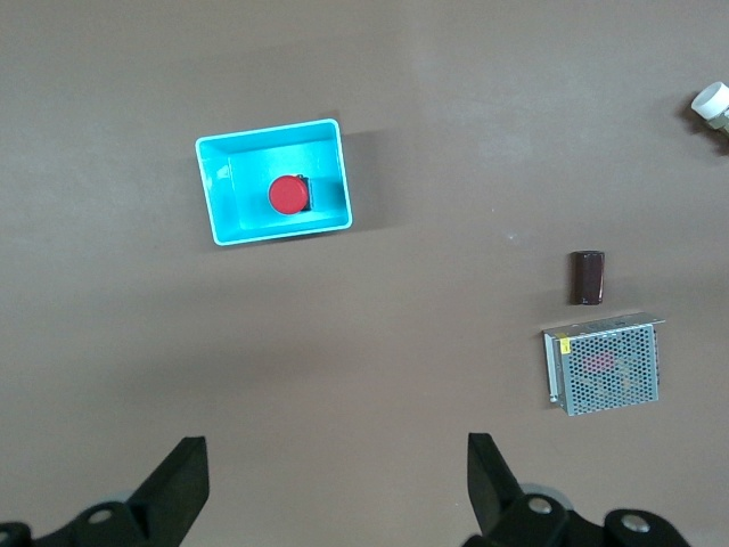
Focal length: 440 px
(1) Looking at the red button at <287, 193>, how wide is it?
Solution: 3.8 cm
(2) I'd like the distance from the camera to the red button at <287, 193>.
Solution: 43.9 cm
